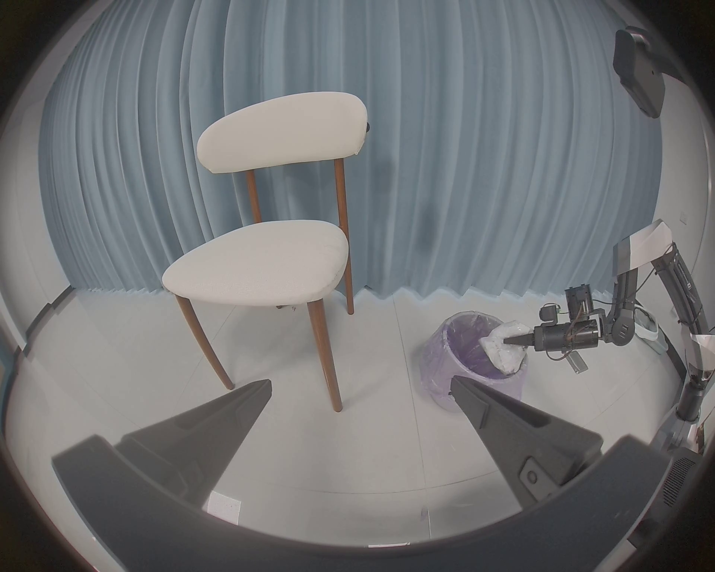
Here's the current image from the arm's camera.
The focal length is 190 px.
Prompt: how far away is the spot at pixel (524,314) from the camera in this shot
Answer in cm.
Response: 81.2

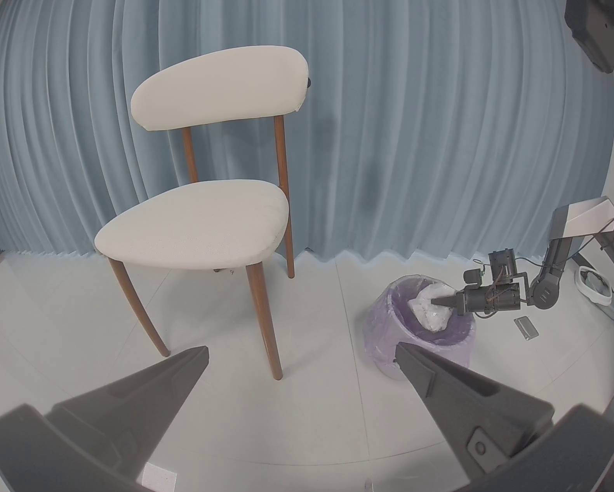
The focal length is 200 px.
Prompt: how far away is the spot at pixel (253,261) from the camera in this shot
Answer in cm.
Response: 27.3

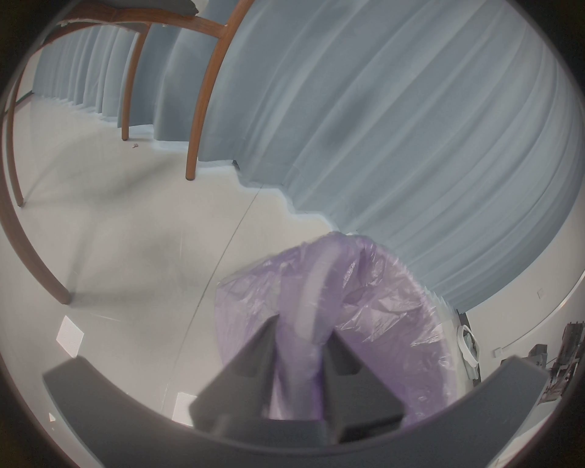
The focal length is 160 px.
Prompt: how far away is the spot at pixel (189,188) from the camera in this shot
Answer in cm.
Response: 38.2

